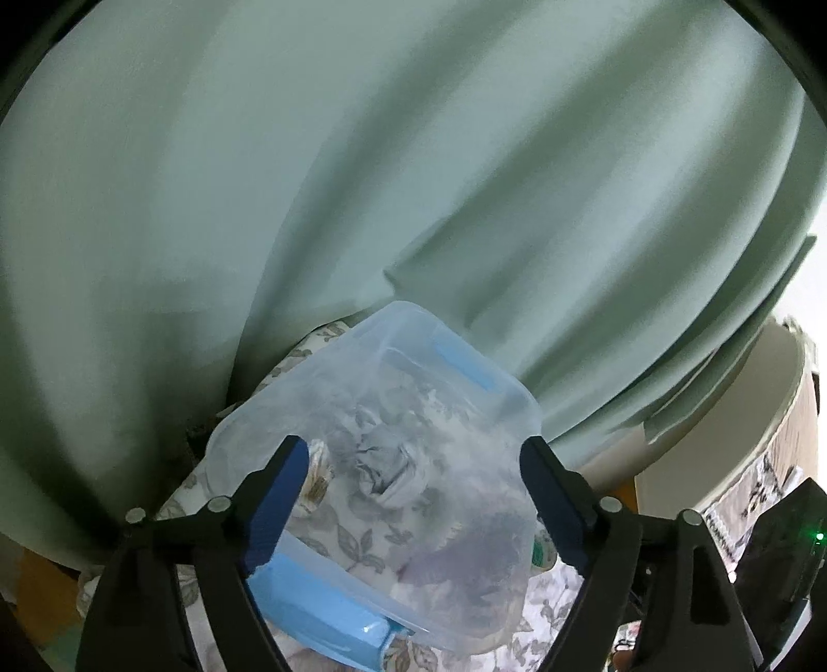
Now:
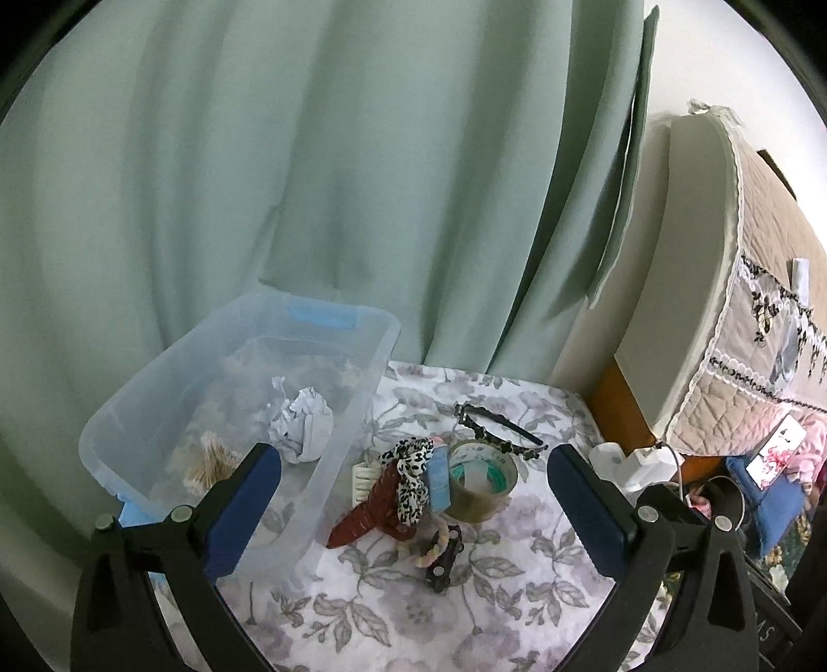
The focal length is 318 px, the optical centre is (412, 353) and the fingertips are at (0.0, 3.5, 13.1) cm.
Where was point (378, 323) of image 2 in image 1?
[516, 400]
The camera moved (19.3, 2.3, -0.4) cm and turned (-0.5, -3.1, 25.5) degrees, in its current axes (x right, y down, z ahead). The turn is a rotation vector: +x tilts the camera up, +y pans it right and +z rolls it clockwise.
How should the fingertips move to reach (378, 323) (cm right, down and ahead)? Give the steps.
Same point in image 1: (516, 400)
Lens distortion: small
Without the rotation = (516, 400) rotated by (0.5, 3.1, -25.5) degrees = (545, 344)
Disparity in x = 545 − 378 = 167 px
Pixels from centre = 545 − 412 = 133 px
Depth = (focal length × move right − pixels from centre × move ahead) / disparity = (318 × 19.3 − 133 × (-0.4)) / 167 = (6137.4 − (-53.2)) / 167 = 6190.6 / 167 = 37.1 cm
Right of the camera = (x − centre x) × depth / focal length = (378 − 412) × 37.1 / 318 = -4.0 cm
Down from the camera = (y − centre y) × depth / focal length = (323 − 353) × 37.1 / 318 = -3.5 cm
From the fingertips = (right, down, depth) − fingertips = (-4.0, -3.5, 37.1) − (0.0, 3.5, 13.1) = (-4.0, -7.0, 24.0) cm
Between the fingers? no
